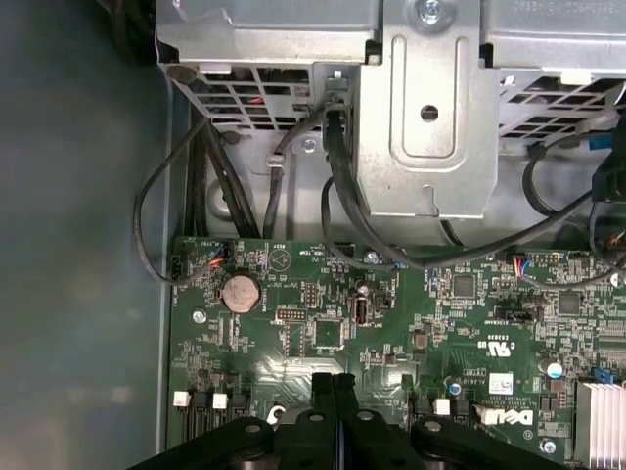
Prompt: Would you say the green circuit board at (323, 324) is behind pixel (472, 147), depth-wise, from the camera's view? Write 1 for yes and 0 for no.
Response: 1

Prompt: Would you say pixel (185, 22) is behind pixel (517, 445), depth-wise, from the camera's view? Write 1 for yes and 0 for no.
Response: 0

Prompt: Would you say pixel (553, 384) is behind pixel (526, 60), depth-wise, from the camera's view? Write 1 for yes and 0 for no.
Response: 1

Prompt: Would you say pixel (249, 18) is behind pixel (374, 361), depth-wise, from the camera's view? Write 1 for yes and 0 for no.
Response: 0

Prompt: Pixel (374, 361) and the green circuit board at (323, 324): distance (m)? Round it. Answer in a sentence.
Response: Measured point to point, pixel (374, 361) and the green circuit board at (323, 324) are 0.03 m apart.

